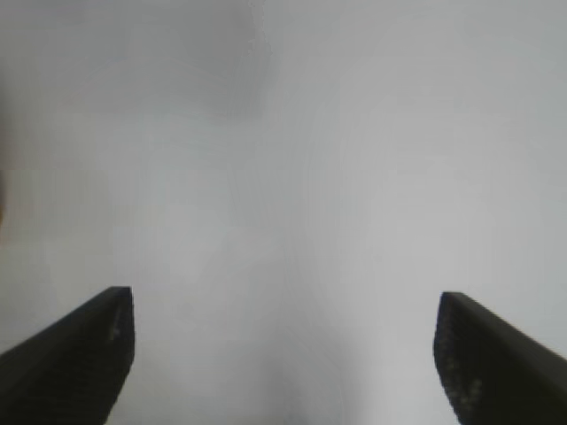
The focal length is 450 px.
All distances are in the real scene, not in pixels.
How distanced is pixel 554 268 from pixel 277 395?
0.209 m

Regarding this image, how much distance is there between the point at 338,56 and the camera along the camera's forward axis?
0.271m

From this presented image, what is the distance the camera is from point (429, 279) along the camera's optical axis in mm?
307

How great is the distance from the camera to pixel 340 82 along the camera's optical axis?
275mm

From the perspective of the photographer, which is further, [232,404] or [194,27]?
[232,404]

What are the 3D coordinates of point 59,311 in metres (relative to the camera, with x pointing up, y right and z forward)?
(-0.075, -0.155, 0.314)

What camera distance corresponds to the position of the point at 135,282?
1.011ft

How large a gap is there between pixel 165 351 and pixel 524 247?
254mm

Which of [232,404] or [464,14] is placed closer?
[464,14]

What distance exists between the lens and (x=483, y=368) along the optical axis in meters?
0.098

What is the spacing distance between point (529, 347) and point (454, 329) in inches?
0.83

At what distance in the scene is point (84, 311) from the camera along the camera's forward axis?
0.330 ft

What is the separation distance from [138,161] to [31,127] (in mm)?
67

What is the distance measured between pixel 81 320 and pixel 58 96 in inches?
8.76

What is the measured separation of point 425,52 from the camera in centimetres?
27.2

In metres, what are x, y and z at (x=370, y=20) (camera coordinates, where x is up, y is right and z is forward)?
(0.106, 0.049, 0.267)

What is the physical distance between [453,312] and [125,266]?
245 mm

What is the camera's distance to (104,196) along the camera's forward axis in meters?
0.293

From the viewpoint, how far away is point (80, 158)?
0.287 metres

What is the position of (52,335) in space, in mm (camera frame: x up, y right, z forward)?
(-26, -46, 90)
